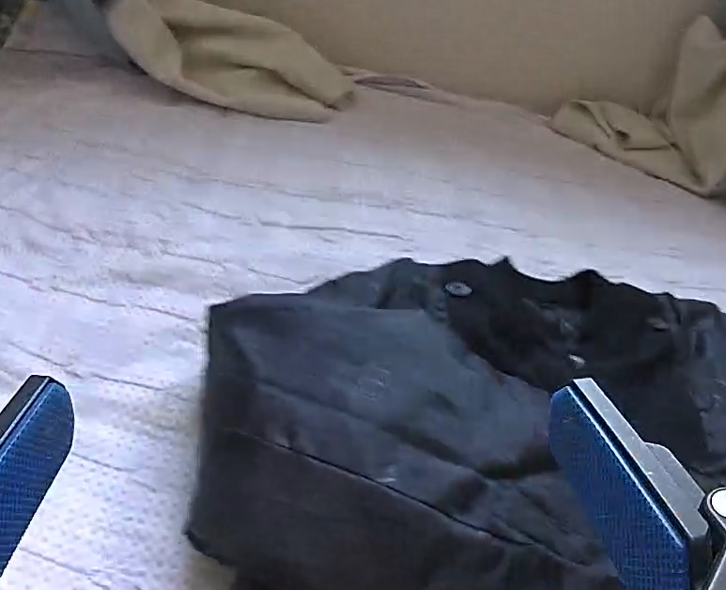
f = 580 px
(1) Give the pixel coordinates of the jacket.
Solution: <418, 455>
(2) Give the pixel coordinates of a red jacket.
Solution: Can't see any red jacket
